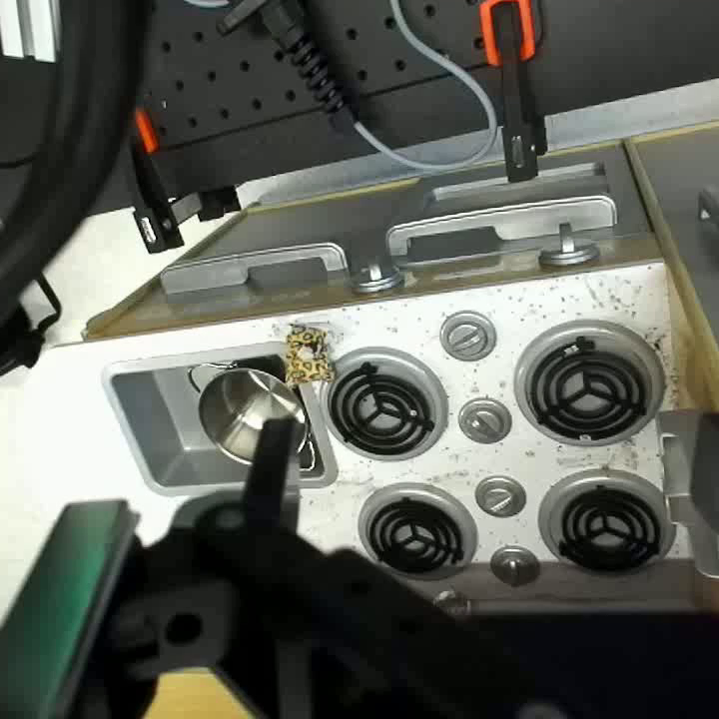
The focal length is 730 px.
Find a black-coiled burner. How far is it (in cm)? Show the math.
Location: (586, 390)
Opposite edges: (536, 367), (637, 421)
Span in pixels = sqrt((637 - 536)^2 + (421 - 367)^2) = 115 px
Actual span ≈ 10.6 cm
Depth = focal length * actual span / span in pixels = 730 * 10.6 / 115 = 67.3 cm
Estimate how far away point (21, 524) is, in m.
1.70
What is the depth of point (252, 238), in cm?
98.5
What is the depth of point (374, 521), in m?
0.83
